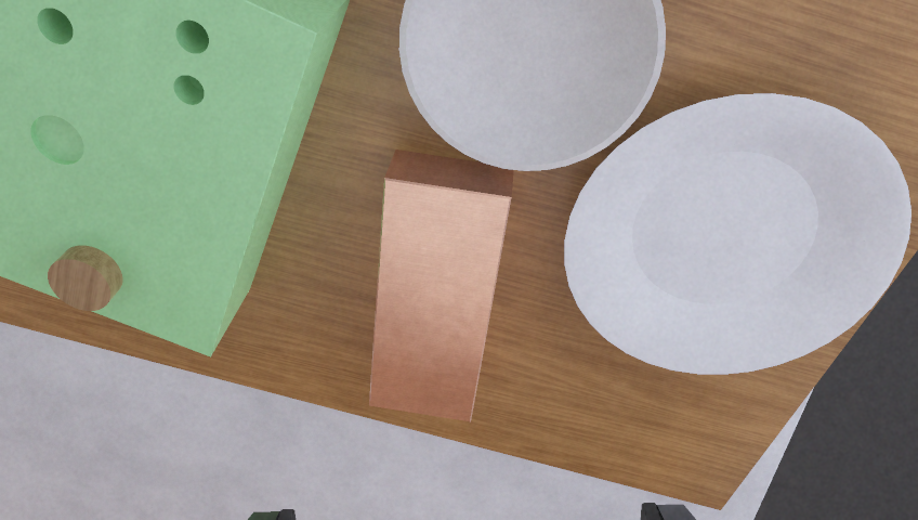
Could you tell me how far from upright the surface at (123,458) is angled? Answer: Approx. 90°.
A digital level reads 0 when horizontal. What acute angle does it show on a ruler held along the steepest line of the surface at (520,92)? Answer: Approx. 0°.
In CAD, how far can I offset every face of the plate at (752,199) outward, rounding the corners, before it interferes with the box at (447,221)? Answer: Approx. 3.0 cm.
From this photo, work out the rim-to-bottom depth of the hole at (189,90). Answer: Approx. 1.5 cm.
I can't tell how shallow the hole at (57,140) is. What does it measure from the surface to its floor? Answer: Approx. 0.4 cm.
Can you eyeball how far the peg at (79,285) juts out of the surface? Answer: Approx. 1.2 cm.
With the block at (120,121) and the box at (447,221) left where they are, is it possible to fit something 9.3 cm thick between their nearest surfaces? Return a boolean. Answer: False
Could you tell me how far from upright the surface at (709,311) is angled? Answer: Approx. 63°.
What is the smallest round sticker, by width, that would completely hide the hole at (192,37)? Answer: Approx. 1.3 cm.
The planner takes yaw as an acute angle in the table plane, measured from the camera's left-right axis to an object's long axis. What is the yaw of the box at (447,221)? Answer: Approx. 83°.
